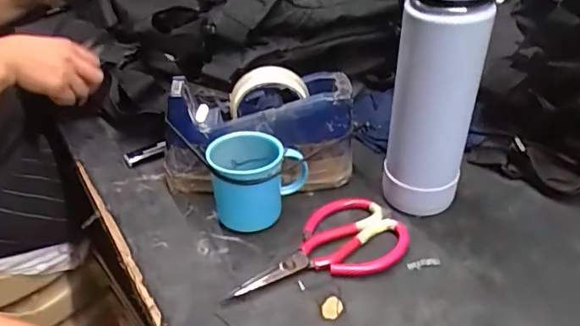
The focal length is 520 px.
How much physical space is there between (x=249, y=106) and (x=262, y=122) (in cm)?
5.0

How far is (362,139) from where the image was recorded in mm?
649

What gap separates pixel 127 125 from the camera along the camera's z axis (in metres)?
0.67

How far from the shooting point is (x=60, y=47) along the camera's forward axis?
0.61 metres

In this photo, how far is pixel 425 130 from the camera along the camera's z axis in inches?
20.14

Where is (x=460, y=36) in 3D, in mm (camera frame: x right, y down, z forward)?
(139, -103, 442)

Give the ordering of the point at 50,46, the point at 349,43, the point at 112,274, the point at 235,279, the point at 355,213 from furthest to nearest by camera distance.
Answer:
the point at 112,274 > the point at 349,43 > the point at 50,46 > the point at 355,213 > the point at 235,279

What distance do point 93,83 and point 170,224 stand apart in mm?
221

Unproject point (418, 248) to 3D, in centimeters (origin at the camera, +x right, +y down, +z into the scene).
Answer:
(12.4, 8.4, 51.4)

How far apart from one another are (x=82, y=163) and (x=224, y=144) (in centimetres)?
21.0

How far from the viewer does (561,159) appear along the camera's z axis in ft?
1.96

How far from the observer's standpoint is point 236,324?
45.4 cm

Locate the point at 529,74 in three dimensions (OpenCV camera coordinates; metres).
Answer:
(0.261, -0.096, 0.594)

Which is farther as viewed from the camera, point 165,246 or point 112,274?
point 112,274

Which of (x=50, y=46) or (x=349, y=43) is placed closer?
(x=50, y=46)

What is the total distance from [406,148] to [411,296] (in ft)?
0.48

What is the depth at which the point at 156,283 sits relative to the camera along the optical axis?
0.48 metres

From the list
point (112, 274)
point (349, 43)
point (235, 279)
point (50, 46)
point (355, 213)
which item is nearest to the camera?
point (235, 279)

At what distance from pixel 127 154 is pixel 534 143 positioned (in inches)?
18.72

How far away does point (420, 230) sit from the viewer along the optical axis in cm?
53.5

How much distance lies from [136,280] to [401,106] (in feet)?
1.00

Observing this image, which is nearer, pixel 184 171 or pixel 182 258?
pixel 182 258

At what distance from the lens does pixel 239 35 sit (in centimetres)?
64.0
